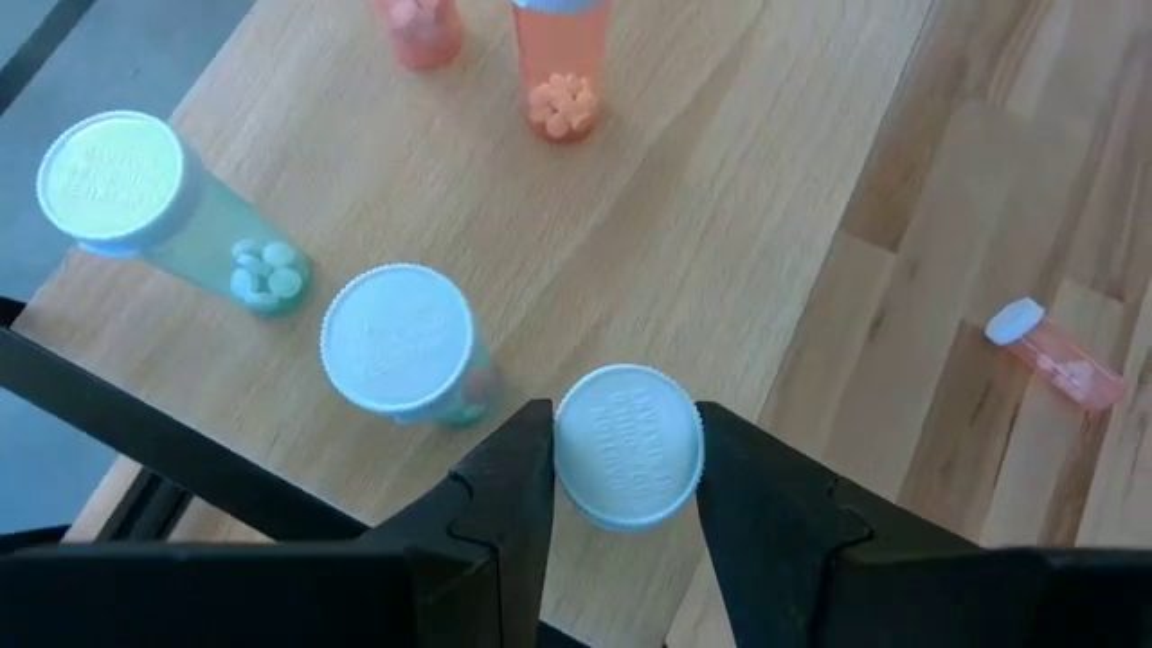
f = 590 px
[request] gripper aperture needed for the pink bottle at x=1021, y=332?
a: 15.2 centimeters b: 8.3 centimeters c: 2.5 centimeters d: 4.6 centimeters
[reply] c
